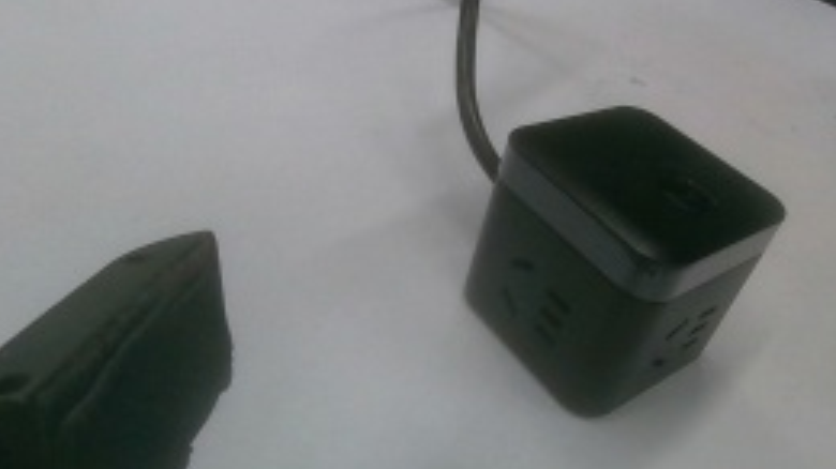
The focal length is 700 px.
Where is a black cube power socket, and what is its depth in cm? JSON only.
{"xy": [631, 223], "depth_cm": 16.1}
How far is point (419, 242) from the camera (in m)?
0.229
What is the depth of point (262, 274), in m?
0.202
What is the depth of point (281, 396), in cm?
17.2
